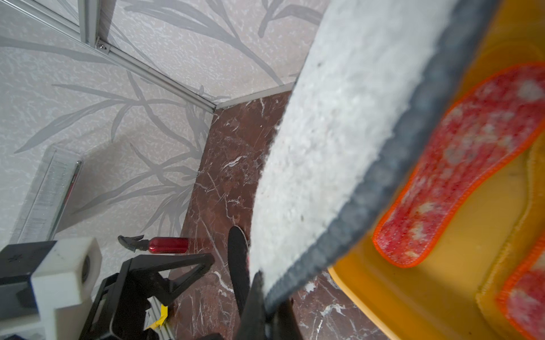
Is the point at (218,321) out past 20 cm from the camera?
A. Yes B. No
A. Yes
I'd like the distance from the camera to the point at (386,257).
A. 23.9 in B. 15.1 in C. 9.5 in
C. 9.5 in
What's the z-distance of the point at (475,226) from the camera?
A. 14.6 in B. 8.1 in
B. 8.1 in
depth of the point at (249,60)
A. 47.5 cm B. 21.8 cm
A. 47.5 cm
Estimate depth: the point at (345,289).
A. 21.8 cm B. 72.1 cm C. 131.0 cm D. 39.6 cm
A. 21.8 cm
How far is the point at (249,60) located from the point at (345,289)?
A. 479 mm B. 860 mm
A. 479 mm
